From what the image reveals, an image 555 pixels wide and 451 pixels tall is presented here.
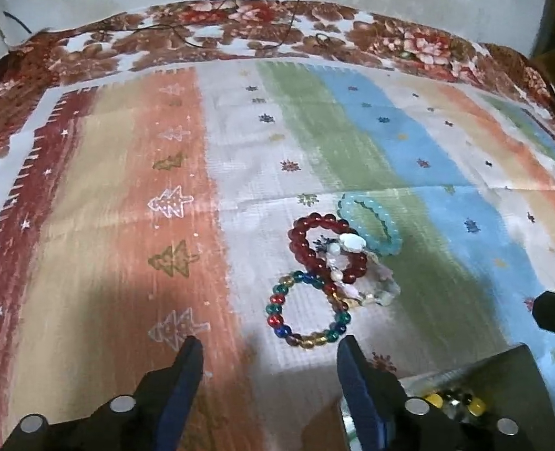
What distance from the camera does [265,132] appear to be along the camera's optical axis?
40.6 cm

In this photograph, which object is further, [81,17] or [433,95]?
[81,17]

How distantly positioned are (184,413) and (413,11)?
129.3cm

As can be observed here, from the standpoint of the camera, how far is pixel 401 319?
236 mm

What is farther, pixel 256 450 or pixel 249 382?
pixel 249 382

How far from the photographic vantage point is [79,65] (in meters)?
0.568

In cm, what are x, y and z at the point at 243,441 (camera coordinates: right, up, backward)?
(-1.9, -12.5, -15.7)

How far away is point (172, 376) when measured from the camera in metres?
0.086

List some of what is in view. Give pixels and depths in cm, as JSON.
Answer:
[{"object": "open box", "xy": [522, 391], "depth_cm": 14.4}, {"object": "floral blanket", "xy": [264, 23], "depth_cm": 78.2}, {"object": "striped cloth", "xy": [106, 234], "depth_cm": 26.6}]

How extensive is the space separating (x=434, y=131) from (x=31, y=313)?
583 mm

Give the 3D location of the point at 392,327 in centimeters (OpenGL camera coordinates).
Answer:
(8.9, -7.7, -22.9)

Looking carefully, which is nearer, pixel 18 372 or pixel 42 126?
pixel 18 372

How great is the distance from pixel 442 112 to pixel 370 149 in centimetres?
27.8

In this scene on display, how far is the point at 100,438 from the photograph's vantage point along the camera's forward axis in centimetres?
5.4

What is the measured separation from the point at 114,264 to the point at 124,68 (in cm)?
52.8

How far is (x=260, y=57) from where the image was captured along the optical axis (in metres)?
0.621

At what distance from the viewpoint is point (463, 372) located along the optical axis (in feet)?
0.492

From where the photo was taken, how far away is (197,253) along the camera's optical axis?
261mm
